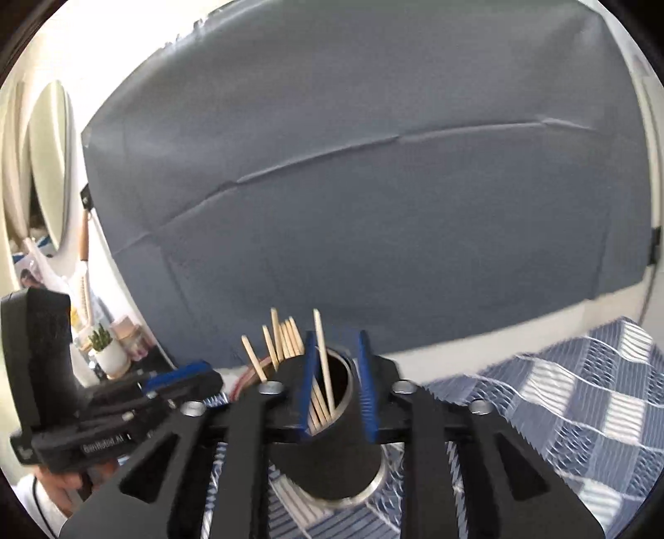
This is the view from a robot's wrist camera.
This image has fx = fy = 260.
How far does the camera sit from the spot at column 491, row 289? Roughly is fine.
31 centimeters
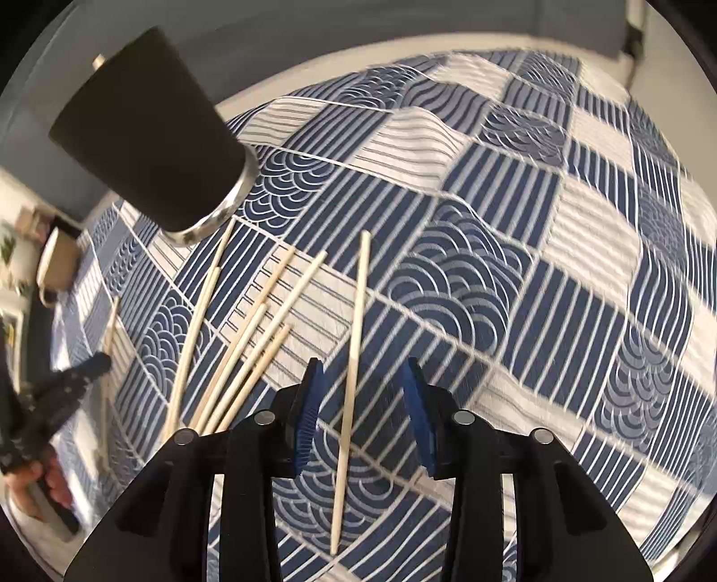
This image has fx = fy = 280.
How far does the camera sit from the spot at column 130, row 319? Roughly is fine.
20 centimeters
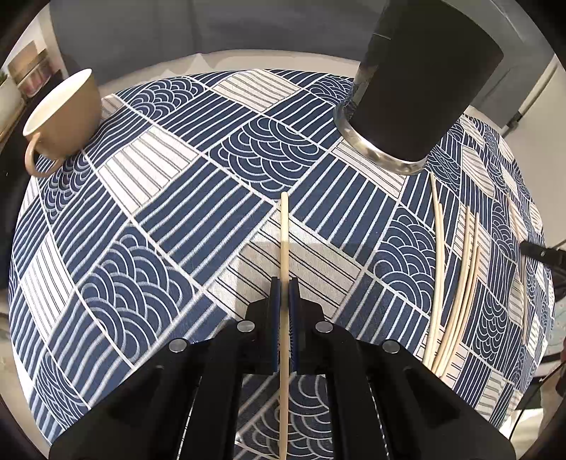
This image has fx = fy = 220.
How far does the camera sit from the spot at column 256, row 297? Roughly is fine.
12 centimeters
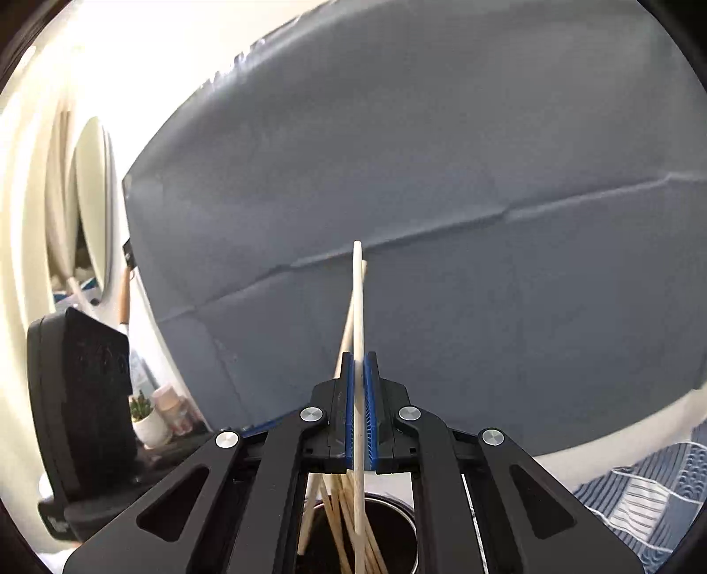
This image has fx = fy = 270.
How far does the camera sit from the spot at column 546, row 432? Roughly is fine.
23 centimeters
